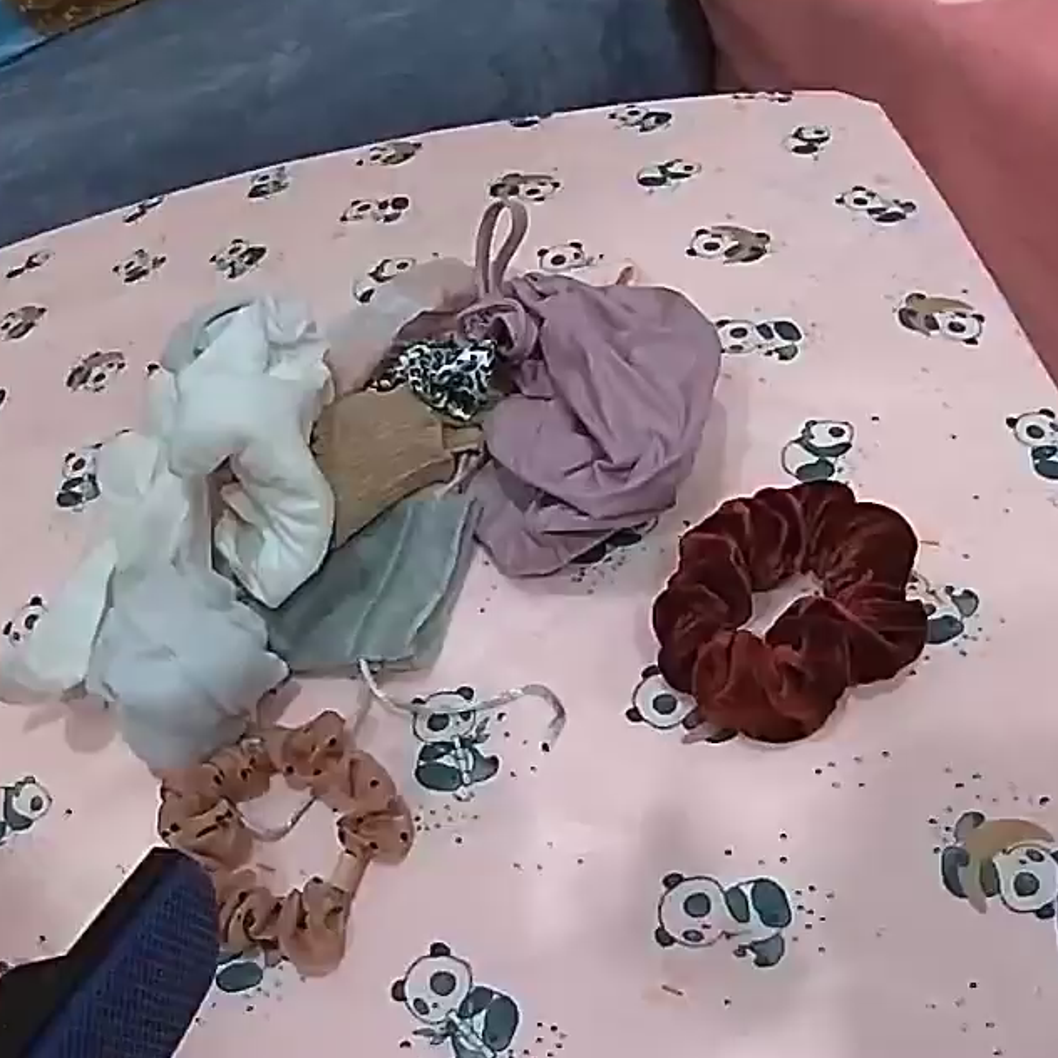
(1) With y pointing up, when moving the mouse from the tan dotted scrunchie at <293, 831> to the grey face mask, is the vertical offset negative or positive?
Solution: positive
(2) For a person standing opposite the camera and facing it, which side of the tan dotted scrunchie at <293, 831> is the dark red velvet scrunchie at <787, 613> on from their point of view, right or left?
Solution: left
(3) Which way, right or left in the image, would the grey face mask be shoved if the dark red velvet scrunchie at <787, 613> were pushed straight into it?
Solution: left
